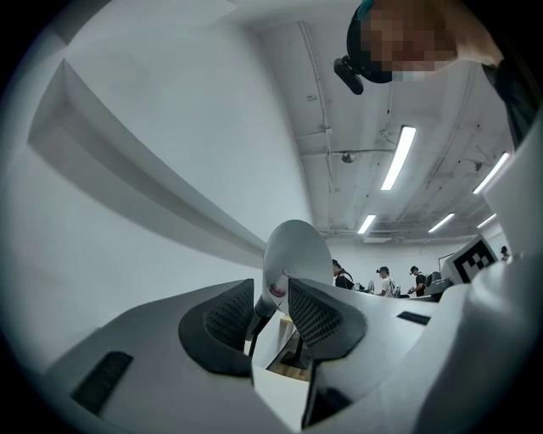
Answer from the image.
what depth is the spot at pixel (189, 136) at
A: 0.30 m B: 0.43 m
A: 0.30 m

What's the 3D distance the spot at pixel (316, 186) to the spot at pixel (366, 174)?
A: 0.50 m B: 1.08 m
B: 1.08 m

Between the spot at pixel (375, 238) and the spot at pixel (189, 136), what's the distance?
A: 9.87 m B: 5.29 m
B: 5.29 m

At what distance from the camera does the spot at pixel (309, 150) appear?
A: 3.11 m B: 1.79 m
B: 1.79 m

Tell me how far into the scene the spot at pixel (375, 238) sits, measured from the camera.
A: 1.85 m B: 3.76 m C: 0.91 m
B: 3.76 m

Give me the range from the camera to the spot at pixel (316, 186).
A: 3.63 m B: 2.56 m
B: 2.56 m

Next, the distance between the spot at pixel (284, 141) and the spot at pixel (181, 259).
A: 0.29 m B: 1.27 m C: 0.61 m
B: 1.27 m

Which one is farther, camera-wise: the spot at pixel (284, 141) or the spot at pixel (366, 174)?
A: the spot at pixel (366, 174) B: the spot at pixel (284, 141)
A: the spot at pixel (366, 174)

